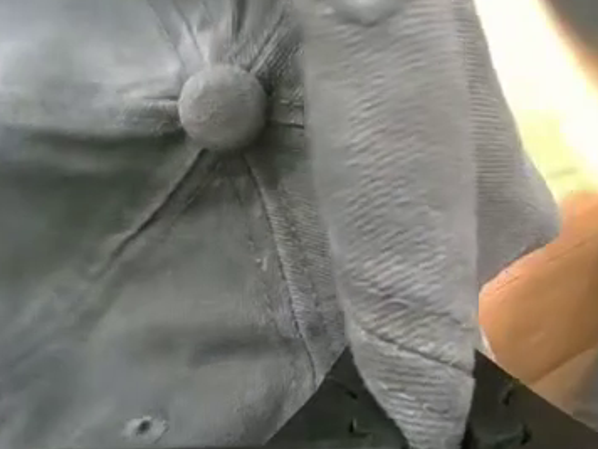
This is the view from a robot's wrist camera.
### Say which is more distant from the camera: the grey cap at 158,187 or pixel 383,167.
The grey cap at 158,187 is farther.

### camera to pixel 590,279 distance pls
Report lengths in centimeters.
It's 17.8 cm away.

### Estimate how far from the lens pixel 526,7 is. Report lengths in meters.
Around 0.176 m.

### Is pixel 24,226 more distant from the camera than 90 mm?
Yes.

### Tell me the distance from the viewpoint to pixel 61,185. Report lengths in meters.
Pixel 61,185 sits about 0.153 m away.

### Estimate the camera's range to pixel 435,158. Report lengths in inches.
3.0 in from the camera.

